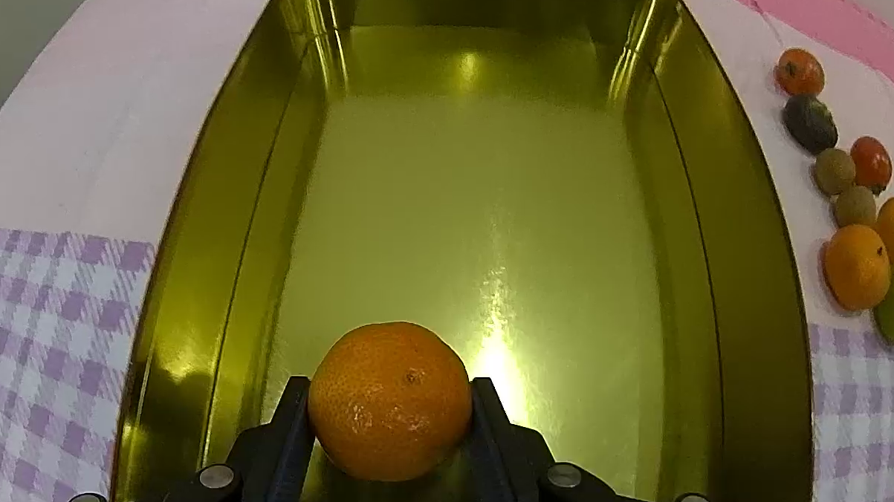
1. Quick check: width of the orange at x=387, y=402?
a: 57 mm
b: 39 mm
b
